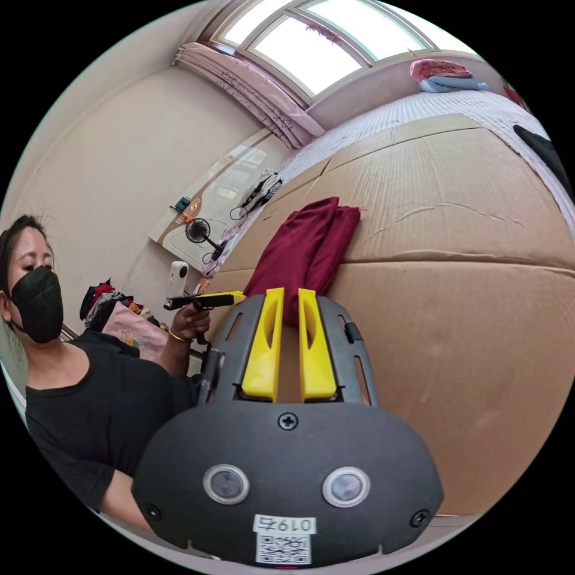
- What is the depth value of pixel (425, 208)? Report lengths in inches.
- 9.8 inches
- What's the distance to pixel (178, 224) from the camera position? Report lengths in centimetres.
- 176.7 centimetres
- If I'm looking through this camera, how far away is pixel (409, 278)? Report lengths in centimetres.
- 22.4 centimetres
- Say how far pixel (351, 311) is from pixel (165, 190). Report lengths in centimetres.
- 270.8 centimetres
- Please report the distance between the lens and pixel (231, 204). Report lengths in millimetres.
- 2056 millimetres
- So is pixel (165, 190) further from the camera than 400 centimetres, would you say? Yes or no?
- No
